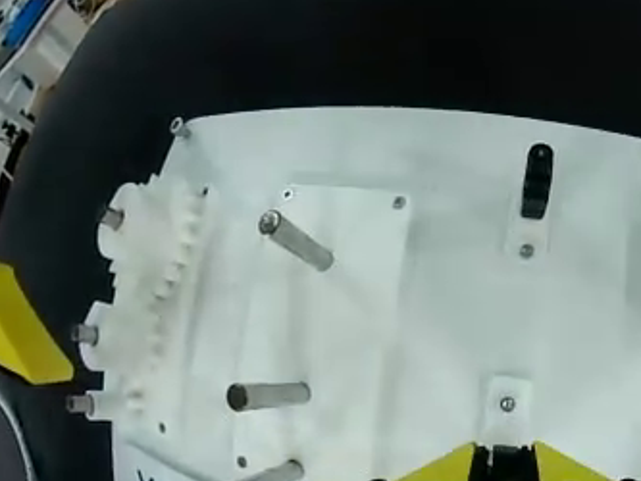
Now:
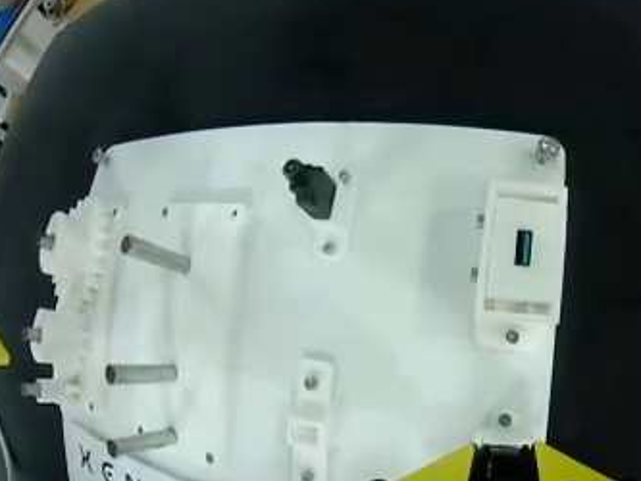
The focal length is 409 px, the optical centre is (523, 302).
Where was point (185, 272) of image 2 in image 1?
[324, 268]
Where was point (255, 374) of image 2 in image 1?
[424, 393]
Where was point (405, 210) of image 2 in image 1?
[604, 218]
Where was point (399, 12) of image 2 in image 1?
[547, 13]
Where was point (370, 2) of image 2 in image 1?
out of view
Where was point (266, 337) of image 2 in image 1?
[442, 350]
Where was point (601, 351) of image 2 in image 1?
out of view
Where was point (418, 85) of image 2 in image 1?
[587, 91]
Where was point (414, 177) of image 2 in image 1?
[609, 186]
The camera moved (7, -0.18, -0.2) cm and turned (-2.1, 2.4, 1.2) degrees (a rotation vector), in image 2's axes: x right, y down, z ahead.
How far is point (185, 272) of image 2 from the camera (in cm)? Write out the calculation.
In image 1: (324, 268)
Lens distortion: too large to triangulate
Depth by eye ≈ 13.5 cm
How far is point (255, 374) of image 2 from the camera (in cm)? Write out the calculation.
In image 1: (424, 393)
Lens distortion: too large to triangulate
Depth by eye ≈ 13.9 cm
